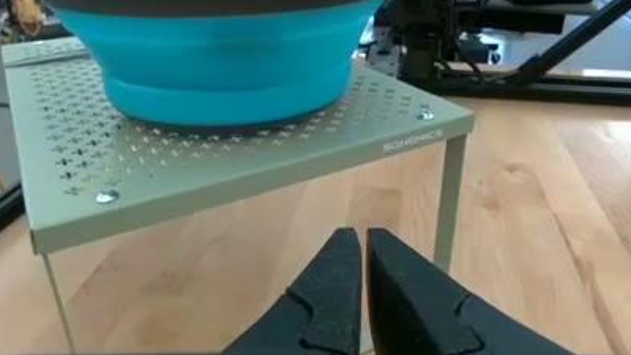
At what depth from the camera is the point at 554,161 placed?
571mm

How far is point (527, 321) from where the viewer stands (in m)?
0.355

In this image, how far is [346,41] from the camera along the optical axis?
0.795 ft

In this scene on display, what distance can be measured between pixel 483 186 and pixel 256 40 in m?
0.372

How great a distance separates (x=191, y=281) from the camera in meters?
0.394

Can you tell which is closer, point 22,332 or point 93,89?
point 93,89

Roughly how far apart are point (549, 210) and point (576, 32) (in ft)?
1.158

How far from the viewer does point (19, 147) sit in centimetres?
24.9

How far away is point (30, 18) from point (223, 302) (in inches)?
180.55

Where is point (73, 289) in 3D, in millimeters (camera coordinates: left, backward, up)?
(183, -387, -85)

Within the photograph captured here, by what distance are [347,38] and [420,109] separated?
7.3 cm

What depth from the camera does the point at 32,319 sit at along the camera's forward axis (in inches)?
14.18

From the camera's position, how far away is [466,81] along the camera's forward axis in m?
0.761

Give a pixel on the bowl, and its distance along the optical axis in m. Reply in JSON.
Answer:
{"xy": [224, 38], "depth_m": 0.208}

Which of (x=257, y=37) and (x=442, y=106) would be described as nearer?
(x=257, y=37)

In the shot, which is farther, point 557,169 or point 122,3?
point 557,169

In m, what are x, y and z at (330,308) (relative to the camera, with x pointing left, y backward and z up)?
(-0.002, -0.071, -0.018)

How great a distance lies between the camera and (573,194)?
508mm
